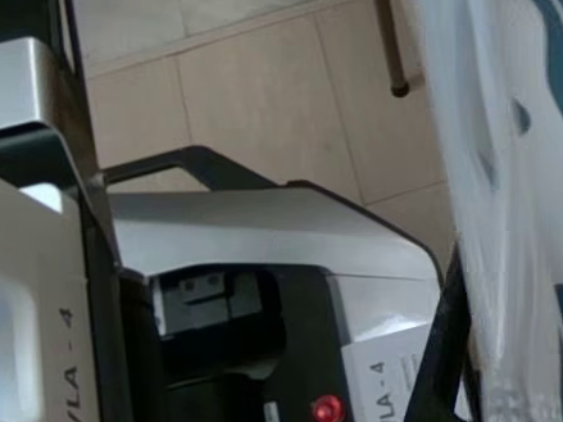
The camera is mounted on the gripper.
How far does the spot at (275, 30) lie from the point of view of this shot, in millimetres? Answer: approximately 1190 millimetres
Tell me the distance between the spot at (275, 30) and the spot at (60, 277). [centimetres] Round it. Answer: approximately 82 centimetres
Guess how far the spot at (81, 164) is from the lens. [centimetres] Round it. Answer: approximately 48 centimetres
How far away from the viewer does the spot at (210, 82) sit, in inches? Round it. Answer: approximately 47 inches
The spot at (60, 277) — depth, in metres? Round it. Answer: approximately 0.43 metres
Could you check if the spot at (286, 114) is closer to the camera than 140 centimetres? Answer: yes
